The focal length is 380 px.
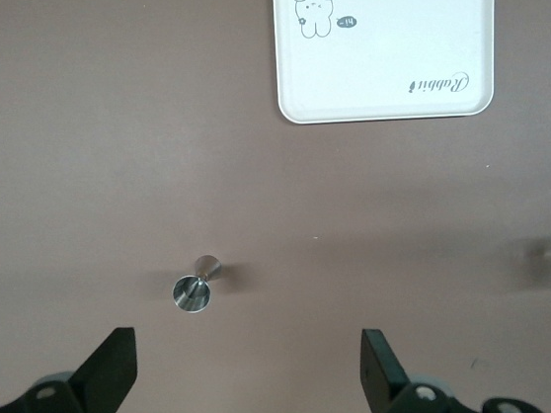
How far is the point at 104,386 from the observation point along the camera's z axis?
0.124m

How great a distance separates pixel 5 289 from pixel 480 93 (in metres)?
0.775

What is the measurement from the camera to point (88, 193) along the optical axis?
572 mm

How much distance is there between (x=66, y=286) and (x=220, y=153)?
12.46 inches

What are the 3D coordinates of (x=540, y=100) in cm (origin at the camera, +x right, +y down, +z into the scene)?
(38.6, -15.5, 55.6)

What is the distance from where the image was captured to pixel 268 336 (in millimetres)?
594

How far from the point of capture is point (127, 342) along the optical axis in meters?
0.146

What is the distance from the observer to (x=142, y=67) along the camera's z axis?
55.2 cm

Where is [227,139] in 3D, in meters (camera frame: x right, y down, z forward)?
(-0.071, -0.098, 0.563)

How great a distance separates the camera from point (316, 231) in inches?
22.71

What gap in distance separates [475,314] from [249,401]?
1.245 ft

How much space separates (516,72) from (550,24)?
7.9cm

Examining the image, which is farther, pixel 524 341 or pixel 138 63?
pixel 524 341

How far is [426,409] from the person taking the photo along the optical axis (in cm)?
9.8

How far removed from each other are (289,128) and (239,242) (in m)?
0.185

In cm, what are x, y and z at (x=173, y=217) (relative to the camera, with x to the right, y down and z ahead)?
(-15.4, 1.7, 57.5)

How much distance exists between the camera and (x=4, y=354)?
60.0 cm

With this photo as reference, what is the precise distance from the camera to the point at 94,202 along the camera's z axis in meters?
0.573

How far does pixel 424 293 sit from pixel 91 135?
55.6 cm
